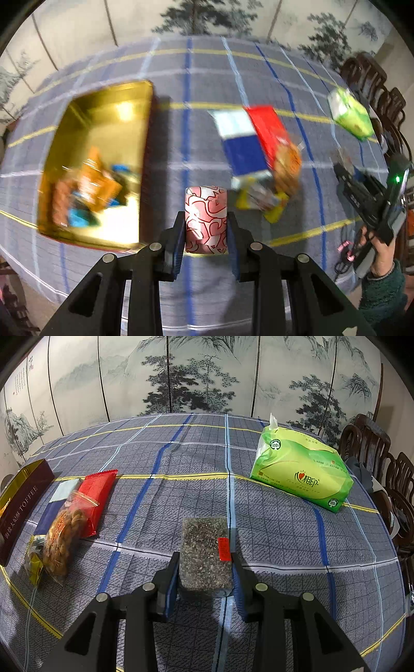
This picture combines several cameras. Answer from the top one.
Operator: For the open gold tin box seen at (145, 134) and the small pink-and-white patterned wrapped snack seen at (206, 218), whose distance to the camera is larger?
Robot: The open gold tin box.
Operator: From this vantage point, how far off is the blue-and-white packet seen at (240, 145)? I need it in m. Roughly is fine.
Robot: 0.21 m.
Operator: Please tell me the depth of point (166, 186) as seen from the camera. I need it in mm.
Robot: 199 mm.
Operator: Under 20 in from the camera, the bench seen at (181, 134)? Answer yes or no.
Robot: Yes.
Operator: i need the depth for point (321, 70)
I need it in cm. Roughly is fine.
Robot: 38 cm.
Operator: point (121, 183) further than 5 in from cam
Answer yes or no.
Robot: Yes.
